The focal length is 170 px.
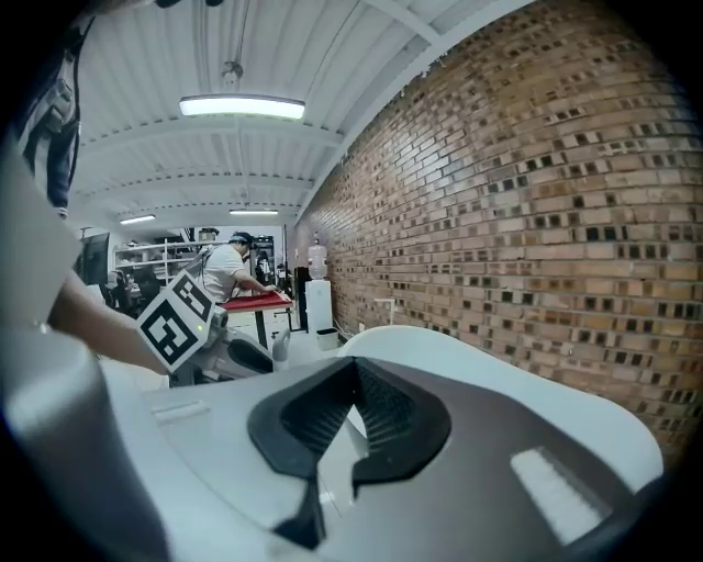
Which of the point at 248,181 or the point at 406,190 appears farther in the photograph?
the point at 248,181

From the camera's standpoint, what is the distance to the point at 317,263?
2.111m

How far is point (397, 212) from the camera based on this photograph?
1.134 m

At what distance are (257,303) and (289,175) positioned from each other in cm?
282.1

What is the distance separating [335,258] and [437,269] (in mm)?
1529

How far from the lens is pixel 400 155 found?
3.374 feet

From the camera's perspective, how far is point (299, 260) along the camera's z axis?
458.7 centimetres

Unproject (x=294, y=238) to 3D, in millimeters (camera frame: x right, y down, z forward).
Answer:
(-1809, -1190, 4742)

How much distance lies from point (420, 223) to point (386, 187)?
474 mm

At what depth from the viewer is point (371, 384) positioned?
0.281 ft

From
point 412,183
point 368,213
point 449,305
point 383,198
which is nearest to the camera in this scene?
point 449,305

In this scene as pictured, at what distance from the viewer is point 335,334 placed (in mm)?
2021

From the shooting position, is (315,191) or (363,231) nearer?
(363,231)

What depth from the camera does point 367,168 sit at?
1.402m

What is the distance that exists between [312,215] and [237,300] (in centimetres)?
228.6

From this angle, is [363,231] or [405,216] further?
[363,231]

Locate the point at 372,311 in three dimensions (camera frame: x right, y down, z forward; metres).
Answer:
(0.161, 0.302, 1.508)

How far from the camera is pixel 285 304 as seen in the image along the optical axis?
4.207 ft

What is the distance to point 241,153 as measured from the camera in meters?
1.811

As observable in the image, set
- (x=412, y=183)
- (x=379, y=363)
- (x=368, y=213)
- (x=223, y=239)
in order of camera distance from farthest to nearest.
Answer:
(x=223, y=239), (x=368, y=213), (x=412, y=183), (x=379, y=363)

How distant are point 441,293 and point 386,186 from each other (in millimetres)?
911

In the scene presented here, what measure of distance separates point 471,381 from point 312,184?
383.9cm

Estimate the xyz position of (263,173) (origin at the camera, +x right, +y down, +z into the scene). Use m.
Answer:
(-1.789, -2.028, 2.671)
